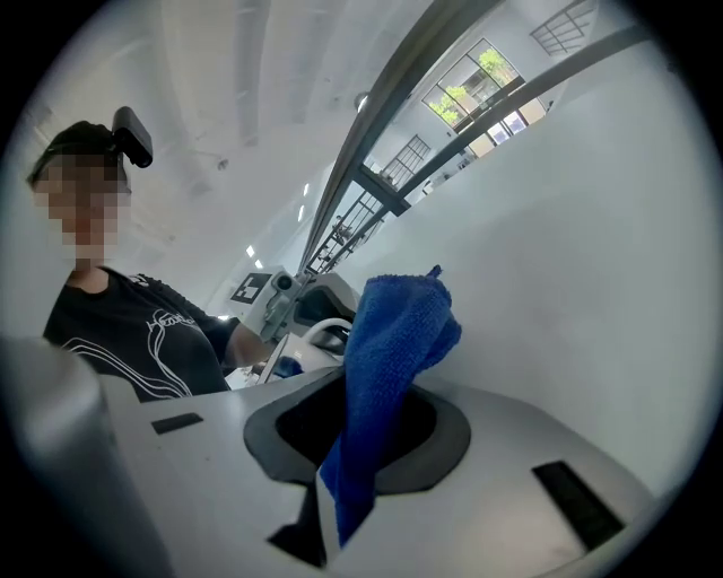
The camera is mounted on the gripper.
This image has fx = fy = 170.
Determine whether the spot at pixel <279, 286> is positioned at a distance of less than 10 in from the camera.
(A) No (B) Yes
B
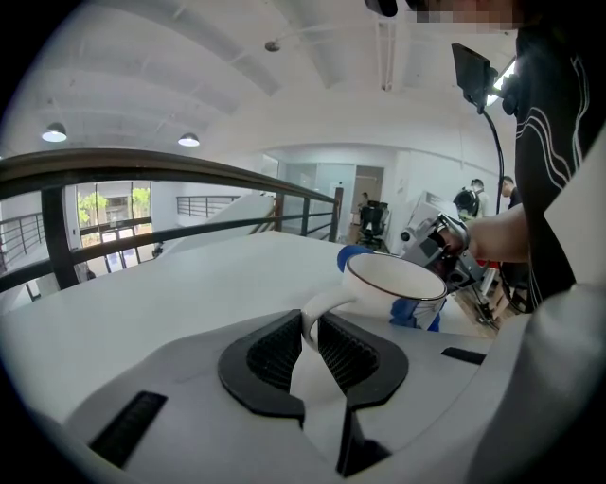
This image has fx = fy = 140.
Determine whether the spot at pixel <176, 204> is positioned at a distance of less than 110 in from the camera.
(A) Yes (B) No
B
